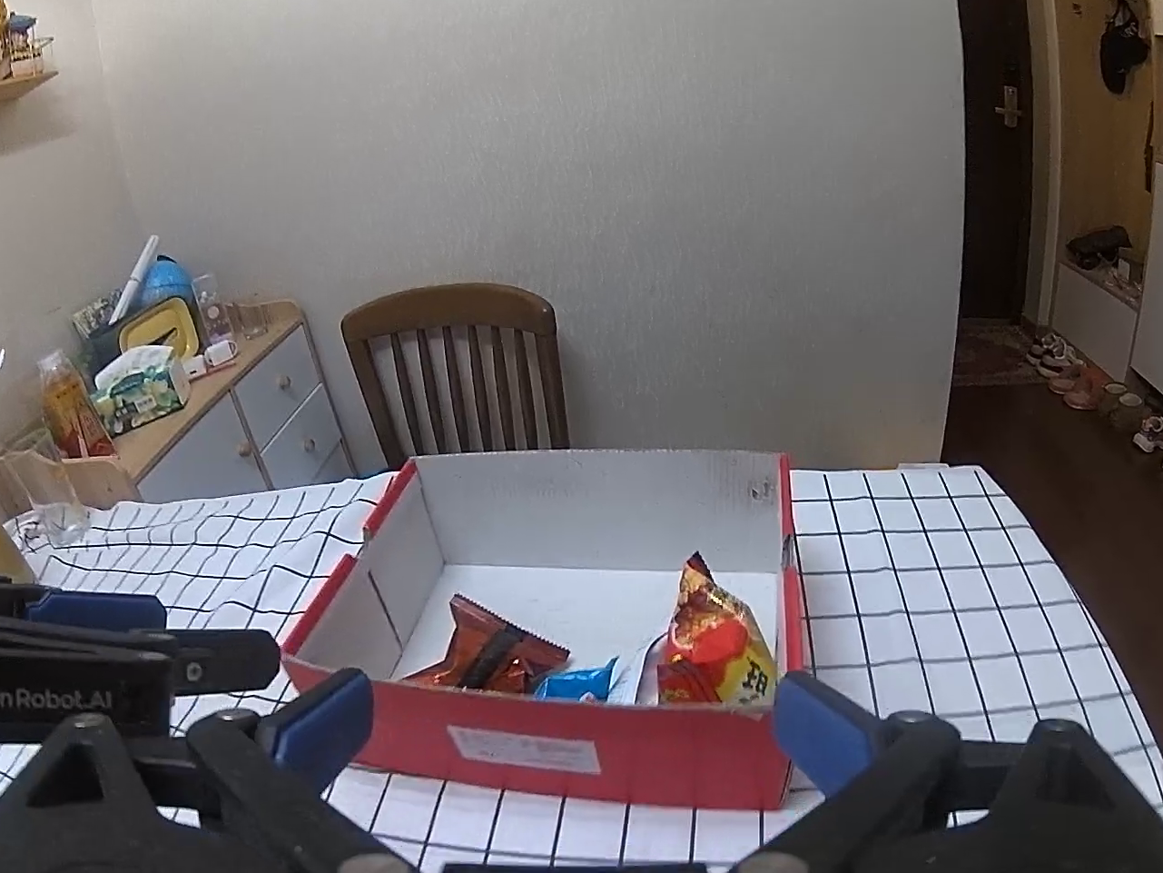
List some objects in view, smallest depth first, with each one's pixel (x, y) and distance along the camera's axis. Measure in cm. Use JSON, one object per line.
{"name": "red yellow snack bag", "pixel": [716, 651], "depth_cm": 33.0}
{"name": "blue snack bag", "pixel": [594, 684], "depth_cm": 38.0}
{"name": "red yellow snack bag", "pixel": [486, 651], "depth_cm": 40.6}
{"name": "red cardboard box", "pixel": [586, 552], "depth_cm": 51.5}
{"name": "orange bottle", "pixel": [78, 431], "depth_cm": 74.7}
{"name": "brown wooden chair", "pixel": [482, 361], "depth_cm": 121.7}
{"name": "shoe", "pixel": [1054, 362], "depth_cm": 210.4}

